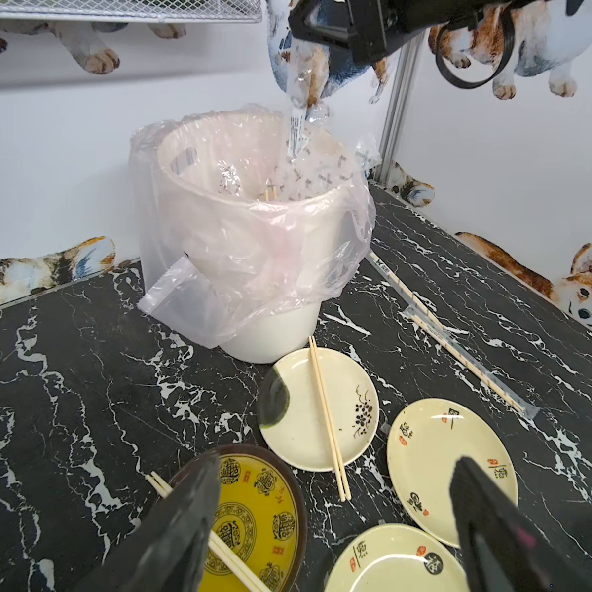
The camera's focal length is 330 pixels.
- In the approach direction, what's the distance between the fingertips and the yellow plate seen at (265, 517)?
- about 136 mm
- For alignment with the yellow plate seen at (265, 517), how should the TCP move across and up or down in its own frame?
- 73 mm left, 251 mm down
